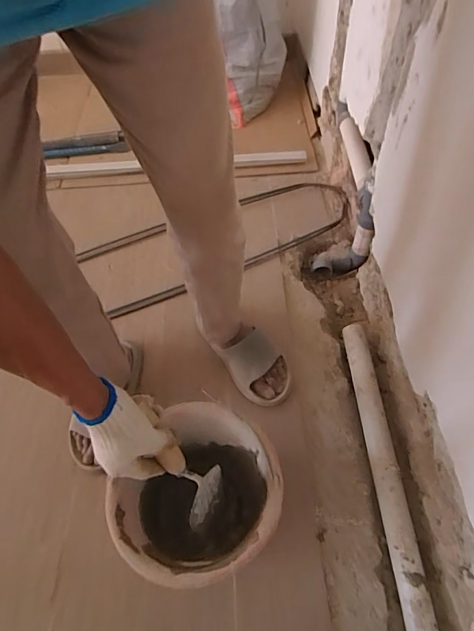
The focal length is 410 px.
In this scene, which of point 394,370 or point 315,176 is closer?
point 394,370

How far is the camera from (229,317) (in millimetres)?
802

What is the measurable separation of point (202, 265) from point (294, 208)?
2.004 feet

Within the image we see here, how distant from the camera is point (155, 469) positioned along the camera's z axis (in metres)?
0.538

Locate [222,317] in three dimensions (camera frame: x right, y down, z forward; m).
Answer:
(-0.027, 0.003, 0.792)

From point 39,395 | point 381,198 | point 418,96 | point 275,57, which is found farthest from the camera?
point 275,57

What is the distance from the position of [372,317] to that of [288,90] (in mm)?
971

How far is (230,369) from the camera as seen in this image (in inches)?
33.17

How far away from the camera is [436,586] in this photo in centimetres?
66.8

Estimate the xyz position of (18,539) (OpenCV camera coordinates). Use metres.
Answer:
(-0.380, 0.390, 0.714)

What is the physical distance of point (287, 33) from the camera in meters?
1.459

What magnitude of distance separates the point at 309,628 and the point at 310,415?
341 mm

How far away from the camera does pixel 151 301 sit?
3.199ft

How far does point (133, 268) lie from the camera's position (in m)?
1.068

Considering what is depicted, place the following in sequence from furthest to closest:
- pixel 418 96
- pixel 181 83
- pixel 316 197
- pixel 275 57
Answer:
pixel 275 57, pixel 316 197, pixel 418 96, pixel 181 83

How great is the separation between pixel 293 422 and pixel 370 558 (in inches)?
10.14

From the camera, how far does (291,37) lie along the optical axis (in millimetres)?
1465

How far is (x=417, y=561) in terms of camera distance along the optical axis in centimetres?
65.8

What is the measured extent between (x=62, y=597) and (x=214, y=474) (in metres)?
0.339

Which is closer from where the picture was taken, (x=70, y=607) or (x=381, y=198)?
(x=70, y=607)

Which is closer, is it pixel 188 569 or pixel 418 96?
pixel 188 569

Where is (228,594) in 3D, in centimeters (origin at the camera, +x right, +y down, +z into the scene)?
(-1.4, 44.6, 65.5)

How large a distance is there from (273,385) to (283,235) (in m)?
0.450
